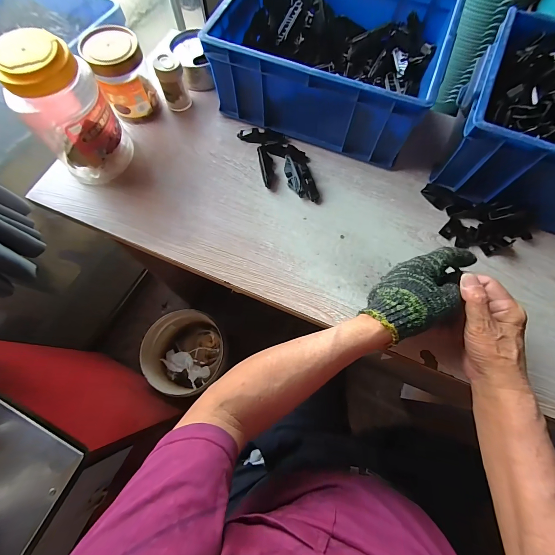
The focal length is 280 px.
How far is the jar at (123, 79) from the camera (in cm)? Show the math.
Endpoints: (96, 27), (151, 115)
Physical size ~ 17.1 cm
Size in pixels = sqrt((151 - 96)**2 + (115 - 27)**2) = 104 px
Distance from the camera = focal length * physical size / size in pixels = 280 * 17.1 / 104 = 46.0 cm
